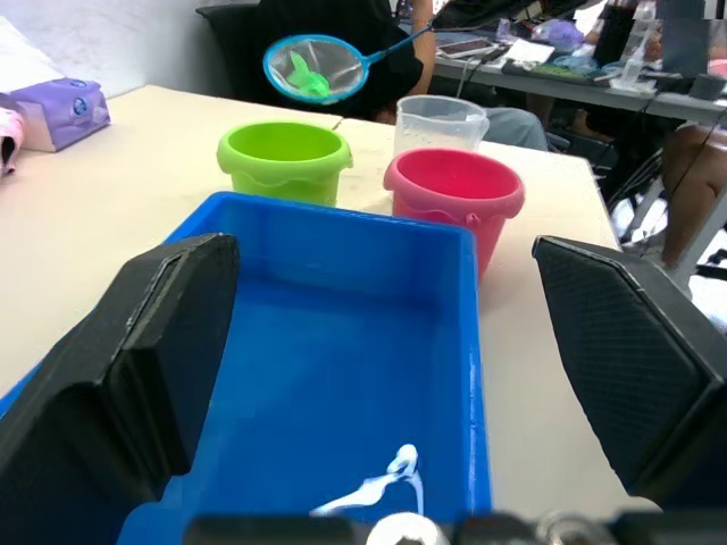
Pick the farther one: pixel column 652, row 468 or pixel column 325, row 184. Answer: pixel column 325, row 184
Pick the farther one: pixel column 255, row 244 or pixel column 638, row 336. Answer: pixel column 255, row 244
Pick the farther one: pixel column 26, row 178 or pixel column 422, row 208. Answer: pixel column 26, row 178
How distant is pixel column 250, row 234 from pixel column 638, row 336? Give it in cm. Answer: 29.7 centimeters
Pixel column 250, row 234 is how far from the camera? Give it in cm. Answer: 33.3 centimeters
